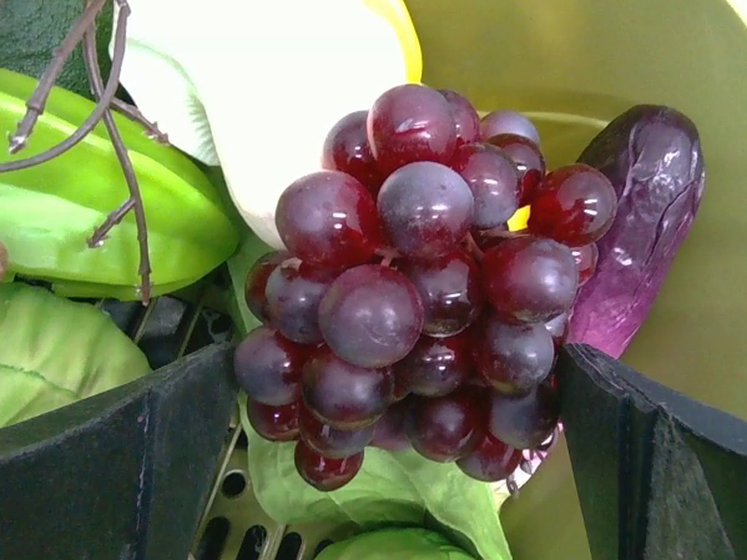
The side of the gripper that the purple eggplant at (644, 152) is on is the right.
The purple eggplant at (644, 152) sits 6.5in from the camera.
